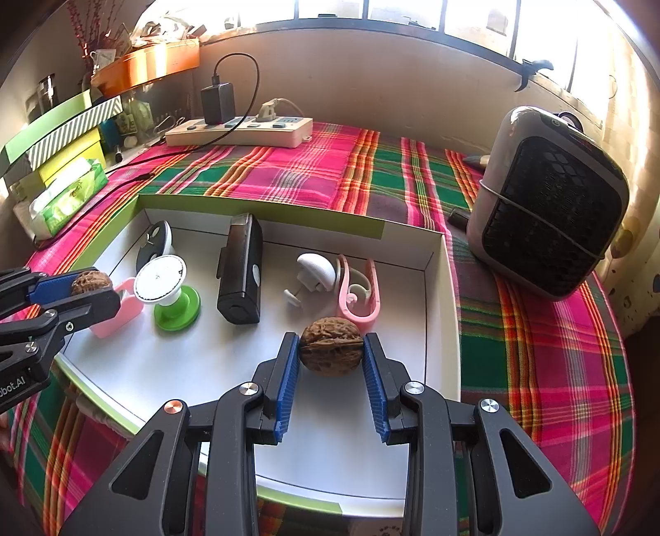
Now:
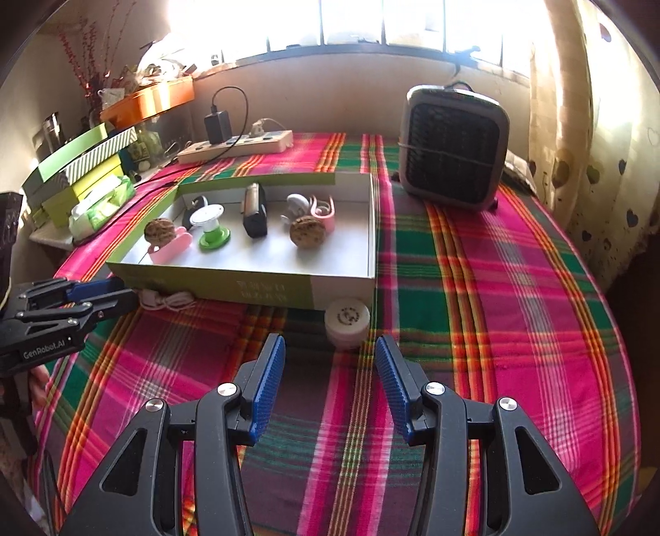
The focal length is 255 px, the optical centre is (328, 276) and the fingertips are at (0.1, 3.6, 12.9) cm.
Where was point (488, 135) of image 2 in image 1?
[606, 213]
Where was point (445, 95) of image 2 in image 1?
[570, 136]
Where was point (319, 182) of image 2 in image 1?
[353, 230]
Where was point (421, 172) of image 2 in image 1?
[505, 237]
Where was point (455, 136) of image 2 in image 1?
[565, 200]
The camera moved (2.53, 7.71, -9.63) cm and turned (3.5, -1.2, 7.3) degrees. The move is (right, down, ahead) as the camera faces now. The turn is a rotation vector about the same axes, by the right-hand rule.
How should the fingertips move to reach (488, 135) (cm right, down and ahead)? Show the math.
Same point in image 1: (606, 213)
Lens distortion: too large to triangulate
Depth by eye ≈ 17.8 cm
Right of the camera ≈ 15.2 cm
Down from the camera ≈ -13.5 cm
Offset = (right, down, depth) - fingertips = (15.2, -13.5, 17.8) - (0.1, 3.6, 12.9) = (15.1, -17.1, 4.9) cm
Would the fingertips close on that exact spot? no
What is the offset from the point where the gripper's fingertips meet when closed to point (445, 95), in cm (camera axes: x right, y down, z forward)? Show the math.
Same point in image 1: (570, 136)
Lens distortion: too large to triangulate
Depth by eye ≈ 18.0 cm
Right of the camera ≈ 11.3 cm
Down from the camera ≈ -17.5 cm
Offset = (right, down, depth) - fingertips = (11.3, -17.5, 18.0) - (0.1, 3.6, 12.9) = (11.2, -21.1, 5.1) cm
Would the fingertips close on that exact spot? no
